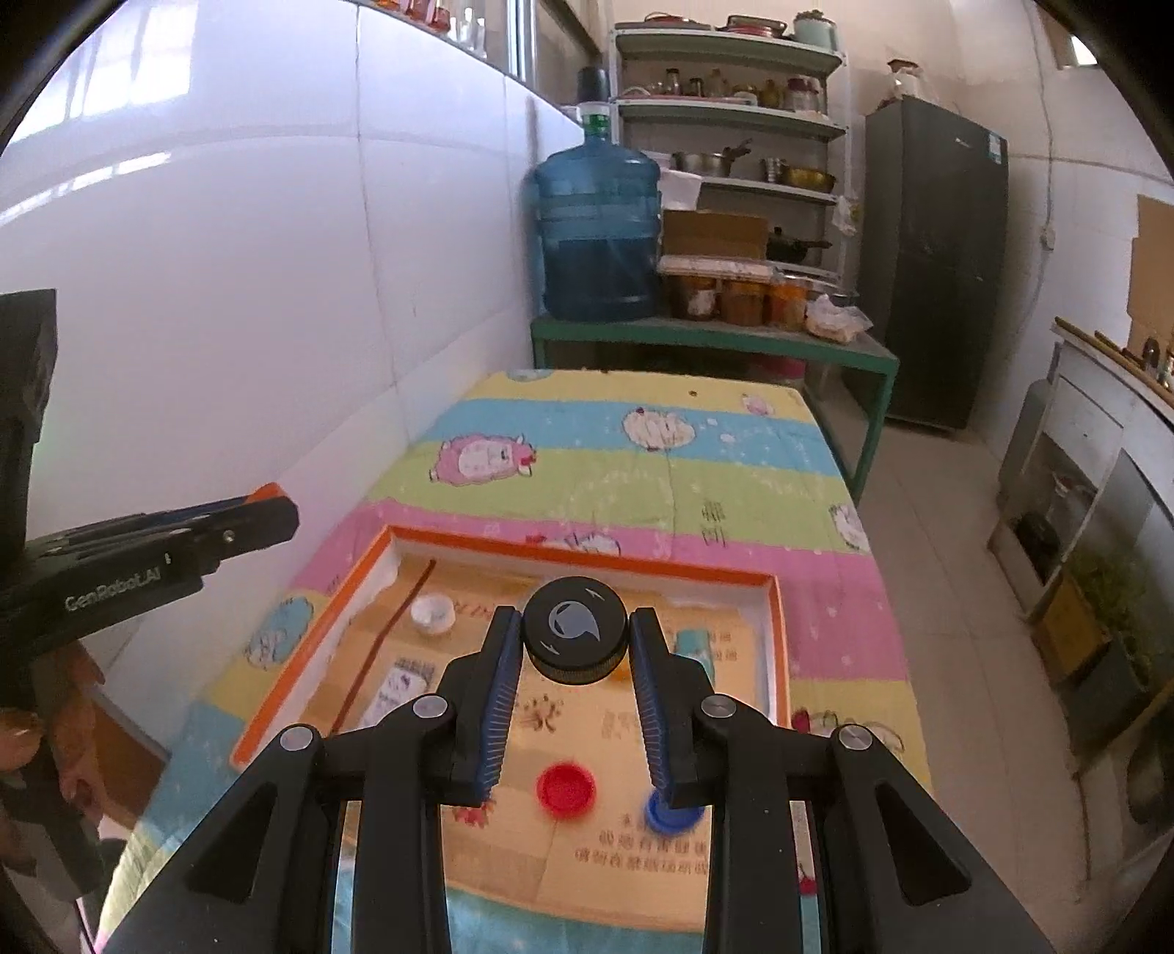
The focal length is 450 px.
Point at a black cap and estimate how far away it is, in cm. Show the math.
Location: (577, 621)
Endpoints: (574, 577), (574, 684)
Apparent span = 684 - 577 = 107 px
Real span ≈ 3.0 cm
Depth = focal length * real span / apparent span = 450 * 3.0 / 107 = 12.6 cm
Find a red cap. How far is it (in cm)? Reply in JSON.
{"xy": [564, 789], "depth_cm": 20.1}
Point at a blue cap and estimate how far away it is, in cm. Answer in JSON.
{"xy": [666, 820], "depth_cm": 18.2}
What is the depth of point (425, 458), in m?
0.494
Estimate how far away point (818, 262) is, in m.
1.655
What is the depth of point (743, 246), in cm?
86.7
